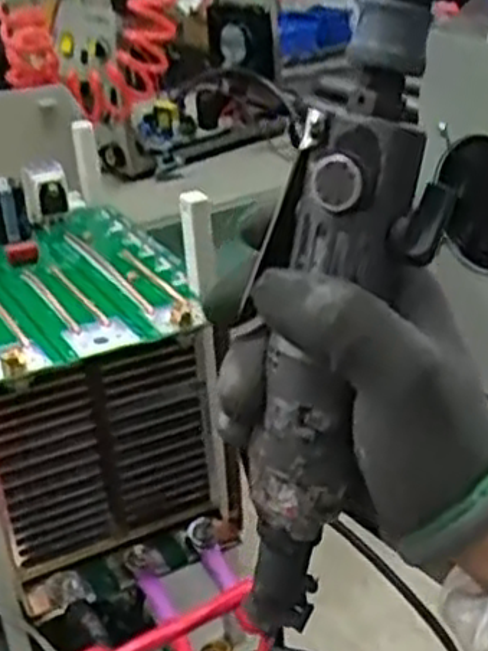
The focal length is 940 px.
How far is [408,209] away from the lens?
319 millimetres

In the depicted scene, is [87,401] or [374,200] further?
[87,401]

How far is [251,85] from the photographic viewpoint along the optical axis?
62.54 inches

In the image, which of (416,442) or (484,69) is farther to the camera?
(484,69)

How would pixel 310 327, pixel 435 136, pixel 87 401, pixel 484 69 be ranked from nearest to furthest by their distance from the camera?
pixel 310 327
pixel 87 401
pixel 484 69
pixel 435 136

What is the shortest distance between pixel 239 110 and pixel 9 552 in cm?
127.4

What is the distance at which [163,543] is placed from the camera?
506 millimetres

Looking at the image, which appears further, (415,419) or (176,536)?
(176,536)

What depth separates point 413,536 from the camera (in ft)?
1.085

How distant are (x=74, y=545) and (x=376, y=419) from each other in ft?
0.814

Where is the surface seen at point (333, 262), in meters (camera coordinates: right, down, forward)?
(0.030, -0.021, 0.313)

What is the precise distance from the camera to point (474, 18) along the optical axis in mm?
2317

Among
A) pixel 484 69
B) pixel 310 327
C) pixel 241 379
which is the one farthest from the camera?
pixel 484 69

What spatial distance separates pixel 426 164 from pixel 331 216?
539 mm

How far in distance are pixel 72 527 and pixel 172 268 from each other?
0.146 metres

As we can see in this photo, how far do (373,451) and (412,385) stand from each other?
3.1cm

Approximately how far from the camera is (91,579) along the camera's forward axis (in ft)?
1.587

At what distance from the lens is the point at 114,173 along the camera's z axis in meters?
1.534

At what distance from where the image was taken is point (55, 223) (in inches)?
22.40

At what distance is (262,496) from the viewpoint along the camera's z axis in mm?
336

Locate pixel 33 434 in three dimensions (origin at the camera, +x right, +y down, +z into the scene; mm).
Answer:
(-101, 53, 457)

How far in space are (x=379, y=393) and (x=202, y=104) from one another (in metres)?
1.435

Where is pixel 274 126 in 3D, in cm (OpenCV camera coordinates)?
(5.3, -33.5, 162.9)
